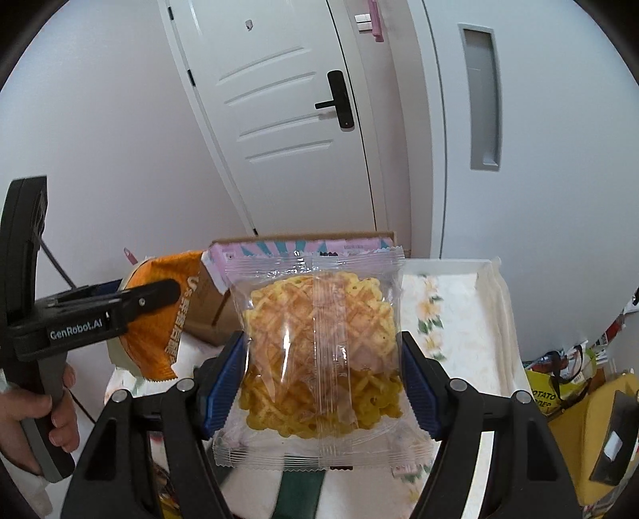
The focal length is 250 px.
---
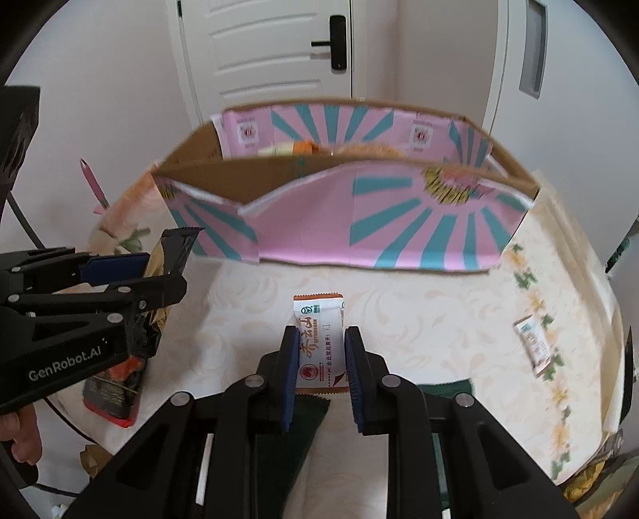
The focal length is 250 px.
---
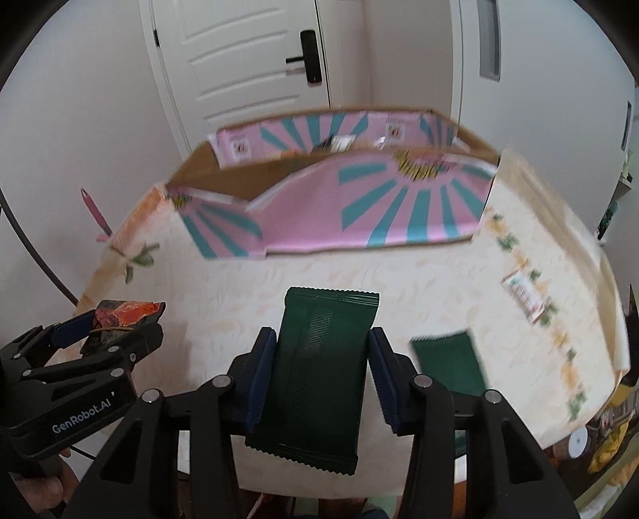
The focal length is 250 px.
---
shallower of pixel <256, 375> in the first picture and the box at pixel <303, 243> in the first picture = Pixel <256, 375> in the first picture
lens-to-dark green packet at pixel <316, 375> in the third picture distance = 106 mm
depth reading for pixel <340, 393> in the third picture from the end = 95 mm
